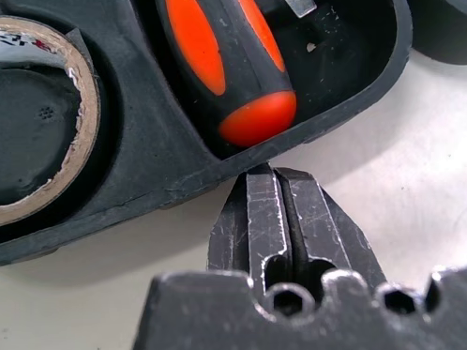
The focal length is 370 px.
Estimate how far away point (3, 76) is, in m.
0.103
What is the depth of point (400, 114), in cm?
12.1
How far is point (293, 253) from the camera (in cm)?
6.7
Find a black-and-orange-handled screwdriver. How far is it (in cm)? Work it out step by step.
Position in the image: (220, 38)
Edges: (174, 51), (264, 20)
Apparent size = √((264 - 174)² + (51 - 20)²) = 95 px
Real size ≈ 2.6 cm
Distance = focal length × real size / apparent size = 370 × 2.6 / 95 = 10.1 cm
